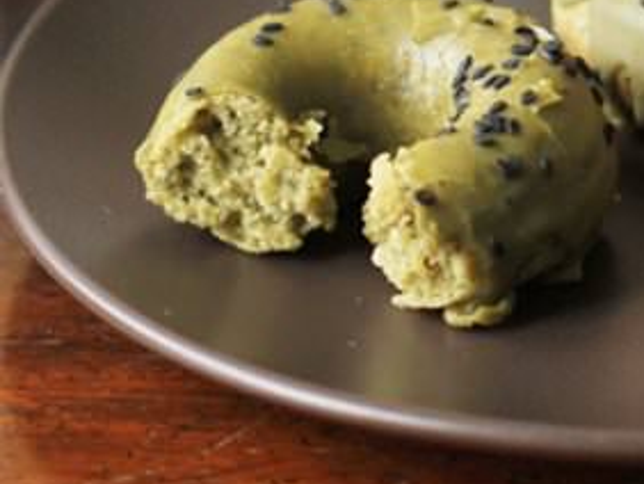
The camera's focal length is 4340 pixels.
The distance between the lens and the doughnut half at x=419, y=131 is 69 cm.
